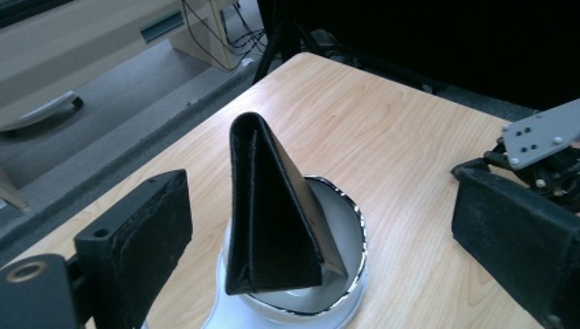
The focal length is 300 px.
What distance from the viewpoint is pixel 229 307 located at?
0.308 metres

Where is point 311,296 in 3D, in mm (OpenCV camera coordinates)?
(21, 135, 304)

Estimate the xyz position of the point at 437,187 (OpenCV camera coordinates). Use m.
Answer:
(0.193, 0.029, 0.389)

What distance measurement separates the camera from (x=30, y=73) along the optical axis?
1.027 metres

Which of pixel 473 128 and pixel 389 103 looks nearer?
pixel 473 128

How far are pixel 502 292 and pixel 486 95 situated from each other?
1249mm

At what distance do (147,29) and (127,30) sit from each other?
8.4cm

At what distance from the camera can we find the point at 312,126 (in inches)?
19.15

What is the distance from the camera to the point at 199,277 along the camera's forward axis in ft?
1.132

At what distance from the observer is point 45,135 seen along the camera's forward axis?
58.93 inches

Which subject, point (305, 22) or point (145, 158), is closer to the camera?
point (145, 158)

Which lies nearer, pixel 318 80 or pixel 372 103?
pixel 372 103

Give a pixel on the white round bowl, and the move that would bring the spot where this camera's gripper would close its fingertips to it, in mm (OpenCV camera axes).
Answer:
(342, 226), offset (45, 57, 194)

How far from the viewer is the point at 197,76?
1.709 m

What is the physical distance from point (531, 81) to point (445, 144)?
1036 millimetres

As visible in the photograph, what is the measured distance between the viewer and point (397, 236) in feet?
1.156

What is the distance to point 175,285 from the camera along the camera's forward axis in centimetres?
34.1

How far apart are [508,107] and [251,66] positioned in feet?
4.259
